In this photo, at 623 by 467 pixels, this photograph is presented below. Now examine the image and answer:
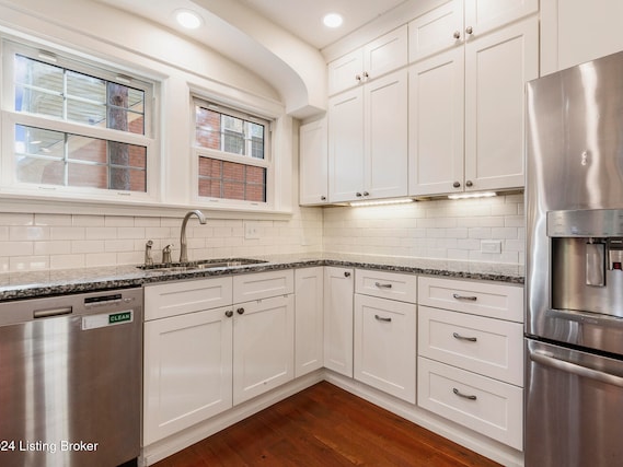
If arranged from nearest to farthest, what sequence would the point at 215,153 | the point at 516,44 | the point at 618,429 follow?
1. the point at 618,429
2. the point at 516,44
3. the point at 215,153

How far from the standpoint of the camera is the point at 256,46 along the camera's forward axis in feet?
7.73

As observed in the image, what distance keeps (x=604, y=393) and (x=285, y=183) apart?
8.00 ft

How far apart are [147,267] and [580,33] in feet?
8.58

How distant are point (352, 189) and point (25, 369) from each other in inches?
83.3

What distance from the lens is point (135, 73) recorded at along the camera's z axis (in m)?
2.18

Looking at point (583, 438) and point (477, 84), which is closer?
point (583, 438)

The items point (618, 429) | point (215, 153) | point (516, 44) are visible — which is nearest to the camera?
point (618, 429)

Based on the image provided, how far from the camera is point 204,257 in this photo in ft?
8.03

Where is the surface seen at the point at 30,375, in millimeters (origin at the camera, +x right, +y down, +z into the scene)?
(-1101, 559, 1326)

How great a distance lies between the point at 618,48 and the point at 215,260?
8.31 ft

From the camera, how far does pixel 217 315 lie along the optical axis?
189 cm

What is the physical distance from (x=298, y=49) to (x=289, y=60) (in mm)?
162

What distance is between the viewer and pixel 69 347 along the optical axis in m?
1.40

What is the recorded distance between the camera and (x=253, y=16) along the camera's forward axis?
2287 millimetres

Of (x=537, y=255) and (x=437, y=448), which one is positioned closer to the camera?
(x=537, y=255)

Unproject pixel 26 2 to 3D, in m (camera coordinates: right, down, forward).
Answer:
(-1.49, -1.21, 1.77)

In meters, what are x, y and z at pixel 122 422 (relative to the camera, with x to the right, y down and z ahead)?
(-0.88, 0.89, 1.56)

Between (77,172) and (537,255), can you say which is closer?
(537,255)

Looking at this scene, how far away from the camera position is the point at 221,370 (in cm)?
192

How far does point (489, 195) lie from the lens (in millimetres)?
2095

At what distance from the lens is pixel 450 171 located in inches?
79.1

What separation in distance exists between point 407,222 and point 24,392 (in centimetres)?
238
